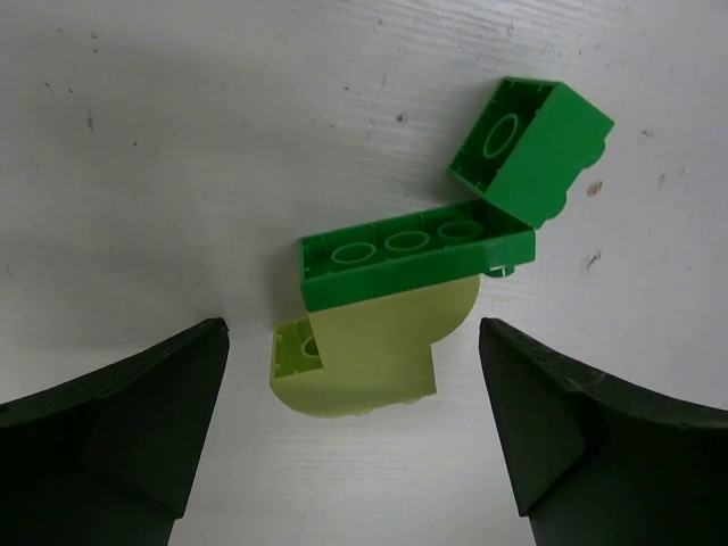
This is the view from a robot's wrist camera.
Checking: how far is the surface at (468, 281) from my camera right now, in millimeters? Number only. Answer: 121
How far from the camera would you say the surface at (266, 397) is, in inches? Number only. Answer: 6.6
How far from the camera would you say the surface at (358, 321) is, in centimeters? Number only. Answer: 12.2
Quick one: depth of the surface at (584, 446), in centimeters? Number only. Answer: 7.6
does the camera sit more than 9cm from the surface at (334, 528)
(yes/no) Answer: Yes.
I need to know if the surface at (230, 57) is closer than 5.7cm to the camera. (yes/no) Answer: No.
